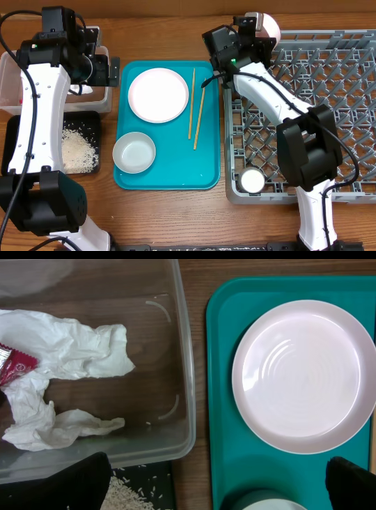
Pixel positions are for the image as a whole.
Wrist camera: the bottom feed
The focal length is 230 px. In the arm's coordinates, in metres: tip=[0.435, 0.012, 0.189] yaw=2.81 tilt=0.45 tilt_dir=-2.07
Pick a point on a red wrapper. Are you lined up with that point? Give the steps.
Red wrapper: pixel (11, 363)
Where the gripper would land: (206, 409)
Error right in the image ≈ -0.195 m
Error up in the image ≈ 0.051 m
Image right, in the arm's axes = (cos(yaw), sin(yaw)) = (cos(2.81), sin(2.81)) = (-0.946, 0.326)
Image up, in the arm's axes = (-sin(yaw), cos(yaw)) = (-0.326, -0.946)
Move = error right · image right + error up · image up = -0.195 · (-0.946, 0.326) + 0.051 · (-0.326, -0.946) = (0.168, -0.112) m
Goal = tip + move = (0.435, 0.012) + (0.168, -0.112) = (0.603, -0.100) m
Distance to move = √(0.168² + (-0.112)²) = 0.202 m
Lined up (within 0.02 m)? 0.202 ≥ 0.02, so no
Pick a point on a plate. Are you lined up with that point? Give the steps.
Plate: pixel (305, 374)
Where the gripper would land: (206, 409)
Error right in the image ≈ 0.128 m
Error up in the image ≈ 0.046 m
Image right, in the arm's axes = (cos(yaw), sin(yaw)) = (cos(2.81), sin(2.81)) = (-0.946, 0.326)
Image up, in the arm's axes = (-sin(yaw), cos(yaw)) = (-0.326, -0.946)
Move = error right · image right + error up · image up = 0.128 · (-0.946, 0.326) + 0.046 · (-0.326, -0.946) = (-0.136, -0.002) m
Goal = tip + move = (0.435, 0.012) + (-0.136, -0.002) = (0.299, 0.010) m
Distance to move = √((-0.136)² + (-0.002)²) = 0.136 m
Lined up (within 0.02 m)? 0.136 ≥ 0.02, so no
